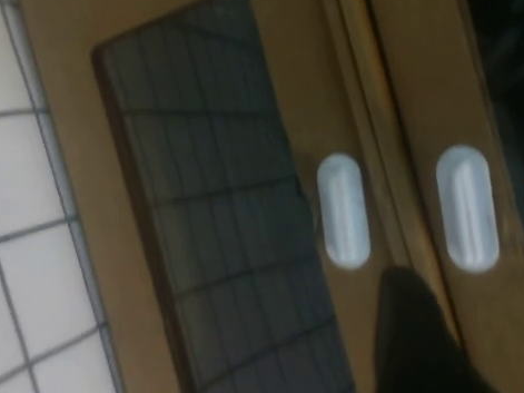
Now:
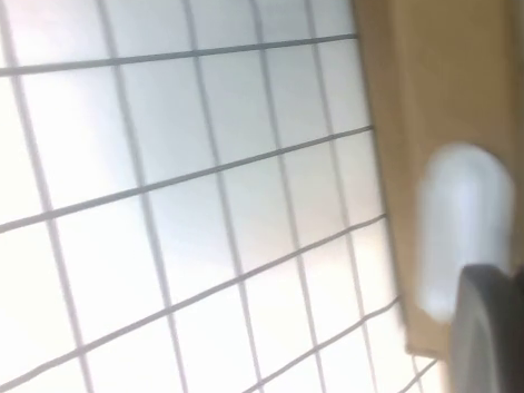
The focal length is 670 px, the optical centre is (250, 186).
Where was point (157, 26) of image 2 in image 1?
out of view
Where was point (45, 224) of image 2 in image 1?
out of view
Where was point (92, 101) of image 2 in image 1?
out of view
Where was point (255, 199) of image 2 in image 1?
out of view
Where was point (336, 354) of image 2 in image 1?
out of view
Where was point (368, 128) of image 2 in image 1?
[101, 323]
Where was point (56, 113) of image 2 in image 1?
out of view
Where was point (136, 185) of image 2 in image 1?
out of view
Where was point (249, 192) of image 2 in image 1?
out of view
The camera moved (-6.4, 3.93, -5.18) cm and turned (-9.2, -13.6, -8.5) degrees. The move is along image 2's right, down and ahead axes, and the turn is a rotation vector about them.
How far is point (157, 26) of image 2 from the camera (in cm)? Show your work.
Match in image 1: out of view, so can't triangulate
Depth ≈ 27.0 cm
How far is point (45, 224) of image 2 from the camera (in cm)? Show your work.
Match in image 1: out of view, so can't triangulate
Depth ≈ 23.2 cm
